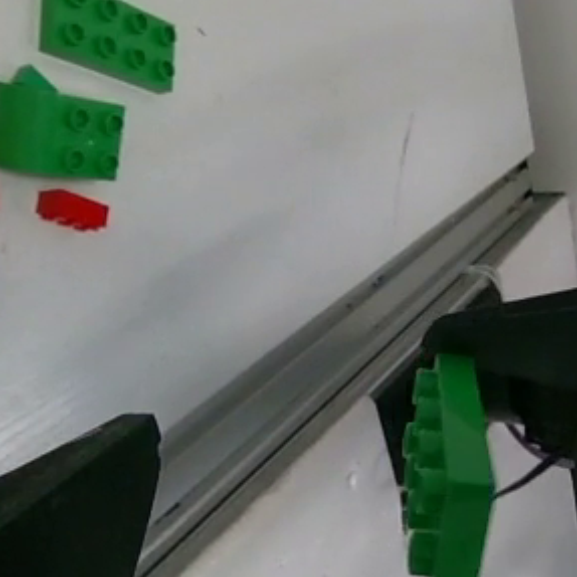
[request] What's the green brick near <91, 29>'s width? Use cm.
[reply] 3.2cm
[request] I'm curious how long the green brick near <91, 29> is. Use cm.
[reply] 6.2cm
[request] So how far away from us is the green brick near <91, 29> in this picture? Use cm.
[reply] 33.0cm
